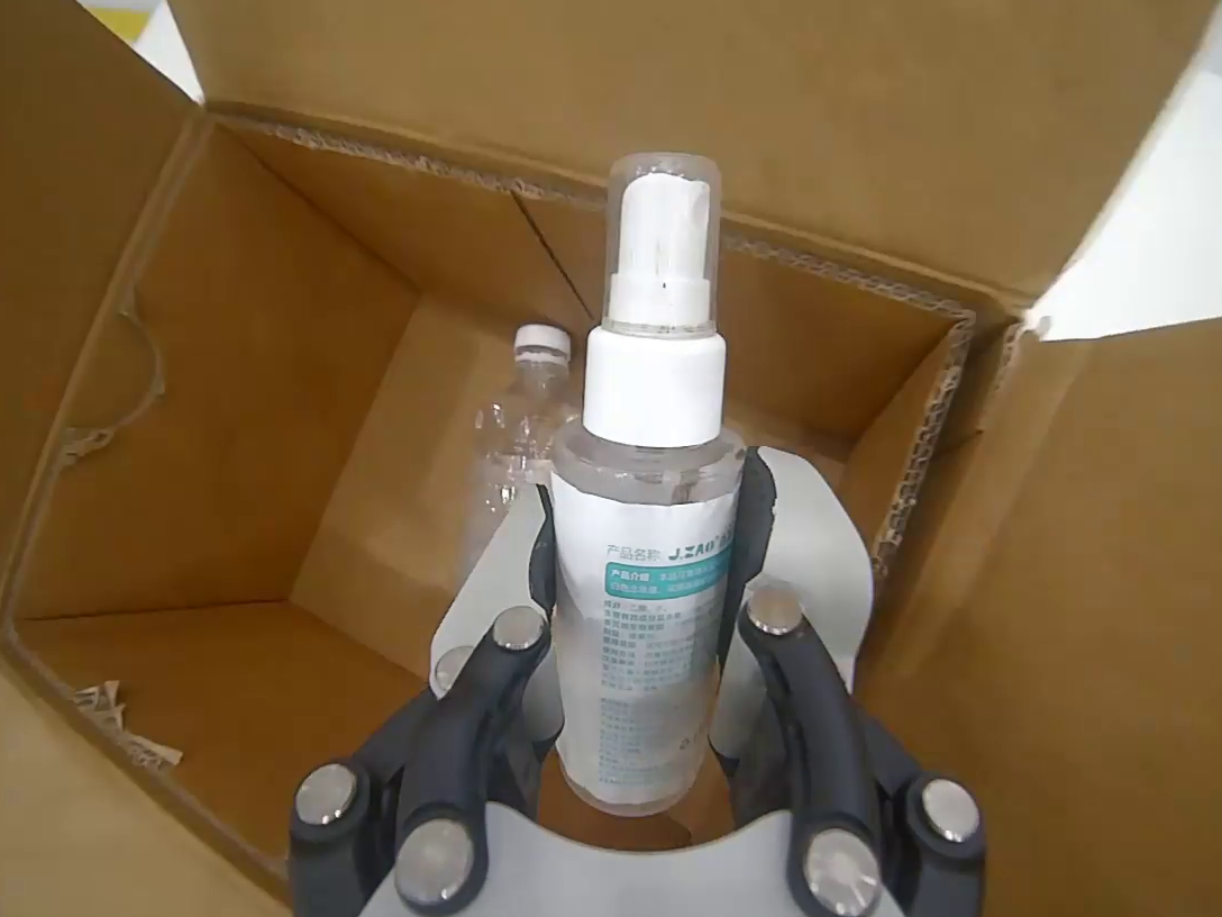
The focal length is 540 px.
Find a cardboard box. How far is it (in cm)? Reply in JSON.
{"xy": [234, 330], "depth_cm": 24.9}
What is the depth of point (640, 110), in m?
0.14
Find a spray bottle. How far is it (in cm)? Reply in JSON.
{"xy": [648, 466], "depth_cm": 9.1}
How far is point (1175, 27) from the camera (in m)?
0.08
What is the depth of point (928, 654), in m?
0.11
